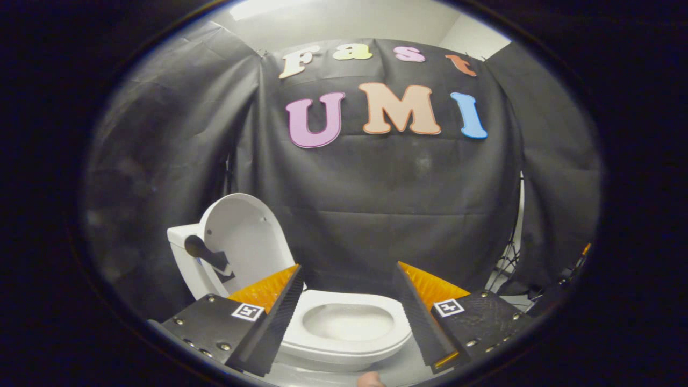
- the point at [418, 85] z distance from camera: 65.8 cm.
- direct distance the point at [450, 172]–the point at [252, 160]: 95.0 cm.
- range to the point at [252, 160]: 78.2 cm.
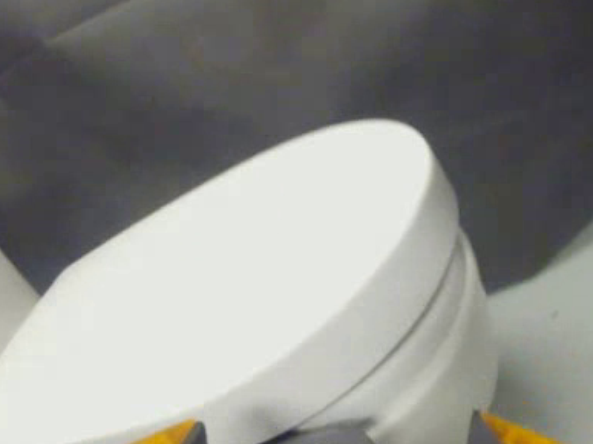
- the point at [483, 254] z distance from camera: 80.0 cm.
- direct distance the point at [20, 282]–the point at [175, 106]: 34.7 cm.
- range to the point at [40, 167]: 73.8 cm.
